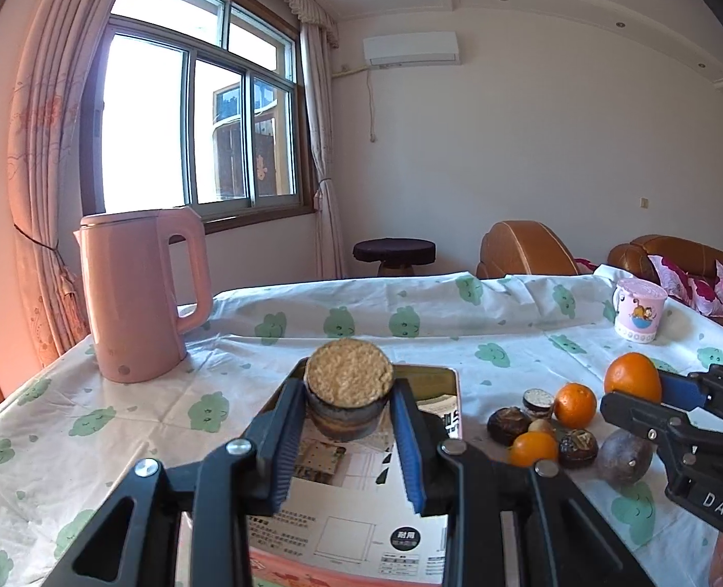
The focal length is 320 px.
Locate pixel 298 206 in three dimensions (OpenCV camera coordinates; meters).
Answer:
(-0.449, -0.629, 2.169)

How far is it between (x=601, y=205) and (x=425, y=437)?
2897 millimetres

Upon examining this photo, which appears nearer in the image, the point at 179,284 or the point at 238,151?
the point at 179,284

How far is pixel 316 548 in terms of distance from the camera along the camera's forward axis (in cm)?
14.4

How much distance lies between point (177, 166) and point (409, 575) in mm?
1608

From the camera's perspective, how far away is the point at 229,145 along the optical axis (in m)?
1.575

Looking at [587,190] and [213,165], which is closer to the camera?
[213,165]

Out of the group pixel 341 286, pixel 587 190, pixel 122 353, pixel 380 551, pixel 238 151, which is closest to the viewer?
pixel 380 551

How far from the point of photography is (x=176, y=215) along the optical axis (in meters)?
0.333

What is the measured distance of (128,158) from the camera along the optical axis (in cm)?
93.1

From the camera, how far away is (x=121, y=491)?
1.88 inches

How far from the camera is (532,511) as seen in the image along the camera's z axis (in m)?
0.054

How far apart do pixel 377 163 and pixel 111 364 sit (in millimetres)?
2494

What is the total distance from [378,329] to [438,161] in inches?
89.53

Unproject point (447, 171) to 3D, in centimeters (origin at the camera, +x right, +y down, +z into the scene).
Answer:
(69.7, -98.5, 232.5)

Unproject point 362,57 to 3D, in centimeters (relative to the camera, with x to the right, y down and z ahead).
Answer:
(3.2, -207.5, 218.1)

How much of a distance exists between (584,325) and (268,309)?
512 millimetres

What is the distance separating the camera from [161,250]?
33.3cm

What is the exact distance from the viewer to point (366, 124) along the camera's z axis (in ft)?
7.802

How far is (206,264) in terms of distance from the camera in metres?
0.373

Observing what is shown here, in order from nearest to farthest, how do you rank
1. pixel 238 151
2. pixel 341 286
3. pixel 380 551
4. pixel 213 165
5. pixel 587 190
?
pixel 380 551 → pixel 341 286 → pixel 213 165 → pixel 238 151 → pixel 587 190

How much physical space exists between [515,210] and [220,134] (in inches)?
85.96

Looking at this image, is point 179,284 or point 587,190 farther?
point 587,190
